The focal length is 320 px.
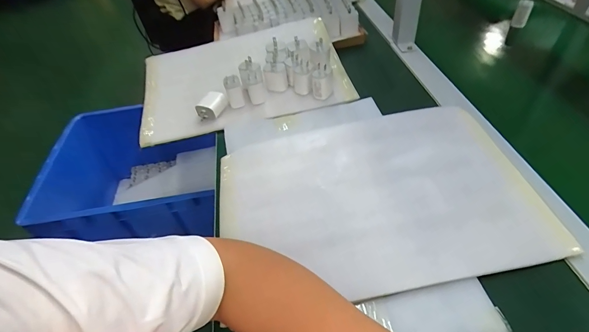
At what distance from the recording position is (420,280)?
0.35 metres

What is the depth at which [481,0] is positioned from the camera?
1046mm

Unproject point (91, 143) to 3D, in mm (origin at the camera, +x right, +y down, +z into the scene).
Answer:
(-632, -69, 992)

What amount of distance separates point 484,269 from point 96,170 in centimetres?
111.1

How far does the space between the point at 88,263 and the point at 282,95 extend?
1.509 feet

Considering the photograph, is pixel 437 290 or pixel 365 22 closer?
pixel 437 290

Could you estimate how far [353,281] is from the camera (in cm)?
36.1

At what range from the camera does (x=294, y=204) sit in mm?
435

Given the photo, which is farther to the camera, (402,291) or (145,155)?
(145,155)

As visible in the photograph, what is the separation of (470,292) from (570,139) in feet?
2.69

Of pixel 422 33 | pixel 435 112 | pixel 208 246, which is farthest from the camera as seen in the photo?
pixel 422 33

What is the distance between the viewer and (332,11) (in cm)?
74.6

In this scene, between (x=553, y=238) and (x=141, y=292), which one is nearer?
(x=141, y=292)

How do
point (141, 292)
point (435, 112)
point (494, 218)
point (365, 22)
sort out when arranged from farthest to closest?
point (365, 22) > point (435, 112) > point (494, 218) > point (141, 292)

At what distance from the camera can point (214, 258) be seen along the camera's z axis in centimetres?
30.2

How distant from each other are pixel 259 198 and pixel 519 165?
363 millimetres

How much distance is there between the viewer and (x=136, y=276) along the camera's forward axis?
0.25 meters

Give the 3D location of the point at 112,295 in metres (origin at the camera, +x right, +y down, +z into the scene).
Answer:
(-0.131, 0.093, 0.230)

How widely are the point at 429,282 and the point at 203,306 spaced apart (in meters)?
0.24

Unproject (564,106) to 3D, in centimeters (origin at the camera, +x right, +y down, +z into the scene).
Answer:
(73.7, -16.2, 87.1)

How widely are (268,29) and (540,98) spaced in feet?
2.62

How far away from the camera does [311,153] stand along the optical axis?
48.3 cm

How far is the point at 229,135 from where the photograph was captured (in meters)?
0.57
